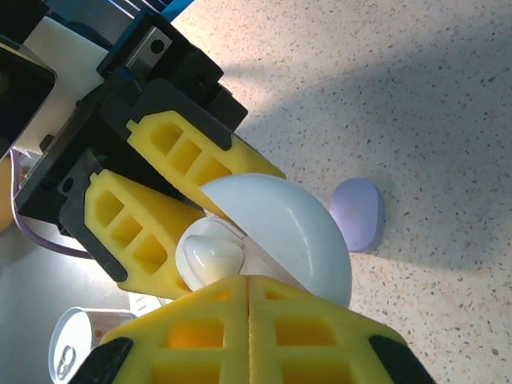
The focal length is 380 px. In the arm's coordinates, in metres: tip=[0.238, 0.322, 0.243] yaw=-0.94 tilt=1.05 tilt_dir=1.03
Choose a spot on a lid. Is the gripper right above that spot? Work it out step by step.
Lid: at (71, 344)
Going straight down, the gripper lands at: (438, 325)
Offset right in the image: about -0.342 m
Offset up in the image: about -0.010 m
Image right, in the arm's axes = (cos(yaw), sin(yaw)) = (cos(-0.94), sin(-0.94)) = (0.590, -0.808)
Image up, in the arm's axes = (-sin(yaw), cos(yaw)) = (0.808, 0.590)
Move = offset right * image right + offset up * image up = -0.342 * (0.590, -0.808) + (-0.010) * (0.808, 0.590) = (-0.210, 0.270) m
Goal = tip + move = (0.238, 0.322) + (-0.210, 0.270) = (0.028, 0.592) m
Length of the move = sqrt((-0.210)^2 + 0.270^2) = 0.342 m
Lined up (within 0.02 m)? 0.342 >= 0.02, so no
